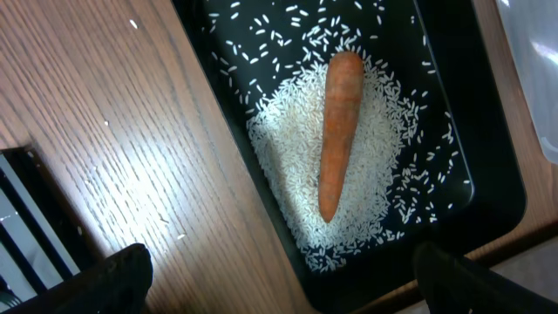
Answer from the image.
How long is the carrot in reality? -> 12.1 cm.
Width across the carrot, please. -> 2.3 cm.
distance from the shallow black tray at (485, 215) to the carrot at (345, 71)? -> 17.6 cm.
